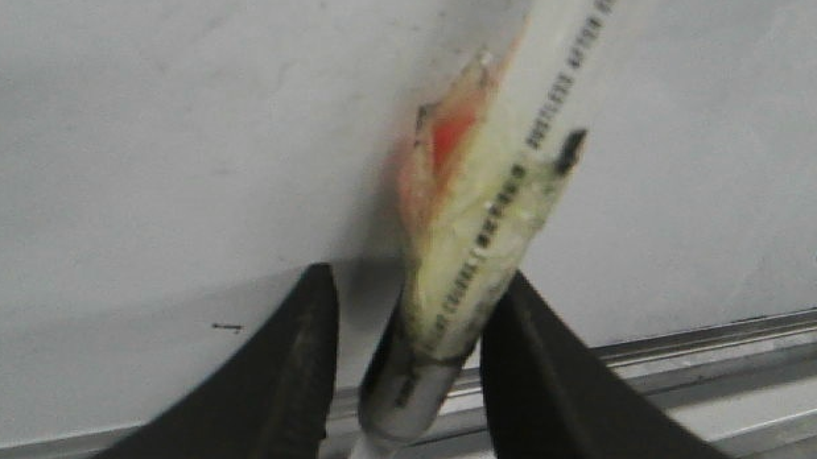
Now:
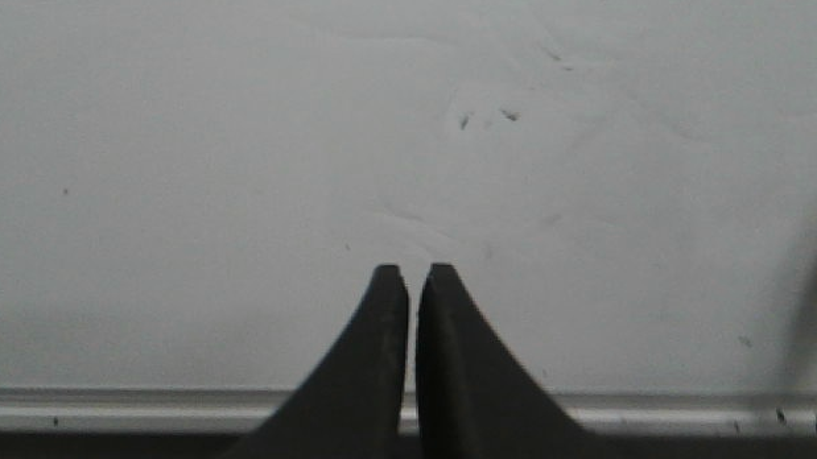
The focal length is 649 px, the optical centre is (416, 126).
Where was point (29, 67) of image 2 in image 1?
out of view
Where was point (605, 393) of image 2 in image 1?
out of view
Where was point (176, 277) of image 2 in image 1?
out of view
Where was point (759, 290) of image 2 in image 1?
[238, 215]
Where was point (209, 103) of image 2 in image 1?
out of view
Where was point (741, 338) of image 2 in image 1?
[211, 313]
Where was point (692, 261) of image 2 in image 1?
[16, 156]
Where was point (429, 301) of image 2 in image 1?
on the gripper
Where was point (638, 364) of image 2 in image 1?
out of view
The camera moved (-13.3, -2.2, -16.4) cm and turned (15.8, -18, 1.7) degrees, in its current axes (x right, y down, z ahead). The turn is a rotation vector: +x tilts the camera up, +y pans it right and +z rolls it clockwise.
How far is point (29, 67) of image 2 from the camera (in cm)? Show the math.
Match in image 1: out of view, so can't triangulate
Depth ≈ 23.7 cm
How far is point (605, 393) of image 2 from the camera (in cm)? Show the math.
Match in image 1: out of view, so can't triangulate
Depth ≈ 27.8 cm
